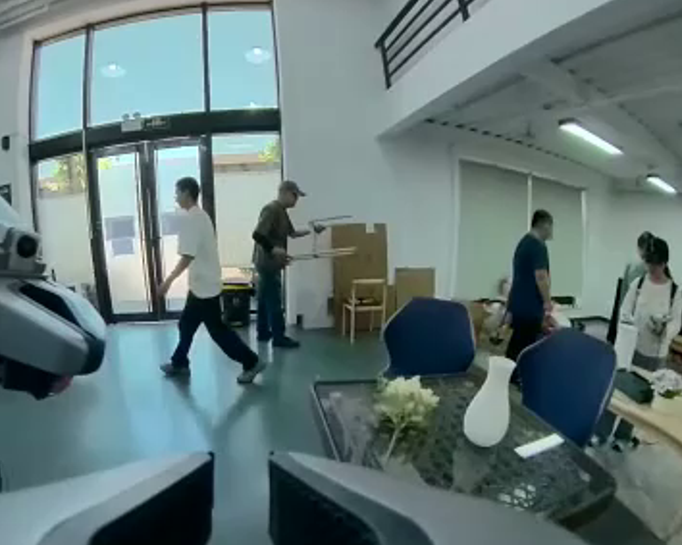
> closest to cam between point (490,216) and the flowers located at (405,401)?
the flowers located at (405,401)
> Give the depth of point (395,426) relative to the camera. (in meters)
0.664 m
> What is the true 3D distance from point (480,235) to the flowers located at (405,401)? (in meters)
4.374 m
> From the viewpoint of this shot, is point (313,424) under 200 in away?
yes
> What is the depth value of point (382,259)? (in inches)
146.2 in
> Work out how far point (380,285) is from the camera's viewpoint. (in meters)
3.385 m
